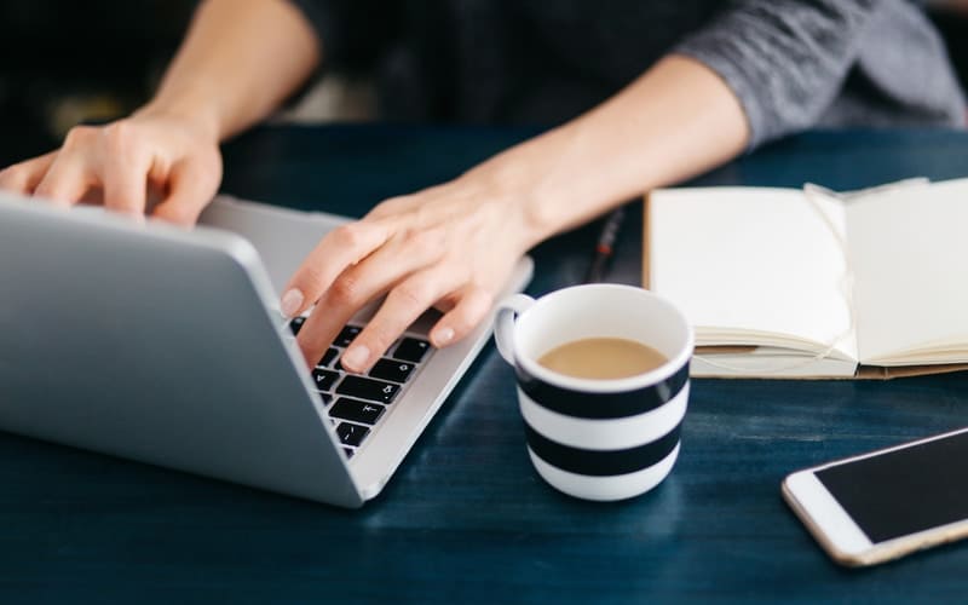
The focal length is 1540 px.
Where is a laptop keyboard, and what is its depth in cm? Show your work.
Position in the image: (367, 389)
Edge pixels: (329, 418), (413, 336)
Size in pixels = √((413 − 329)² + (418 − 336)²) = 117 px
Real size ≈ 5.8 cm
Distance = focal length × real size / size in pixels = 1540 × 5.8 / 117 = 76.3 cm
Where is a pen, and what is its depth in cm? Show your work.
Position in the image: (605, 245)
Edge pixels: (591, 282), (620, 206)
Size in pixels = √((620 − 591)² + (282 − 206)²) = 81 px
Real size ≈ 4.7 cm
Distance = focal length × real size / size in pixels = 1540 × 4.7 / 81 = 89.4 cm
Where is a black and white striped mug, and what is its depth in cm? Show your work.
Position in the image: (597, 409)
Edge pixels: (570, 288), (628, 496)
Size in pixels = √((628 − 570)² + (496 − 288)²) = 216 px
Real size ≈ 9.9 cm
Distance = focal length × real size / size in pixels = 1540 × 9.9 / 216 = 70.6 cm
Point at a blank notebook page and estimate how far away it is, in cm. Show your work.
Position in the image: (750, 263)
Edge pixels: (649, 224), (847, 304)
Size in pixels = √((847 − 649)² + (304 − 224)²) = 214 px
Real size ≈ 11.6 cm
Distance = focal length × real size / size in pixels = 1540 × 11.6 / 214 = 83.5 cm
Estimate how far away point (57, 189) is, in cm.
85.1
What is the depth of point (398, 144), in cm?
103.7
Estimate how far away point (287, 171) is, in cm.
100.9
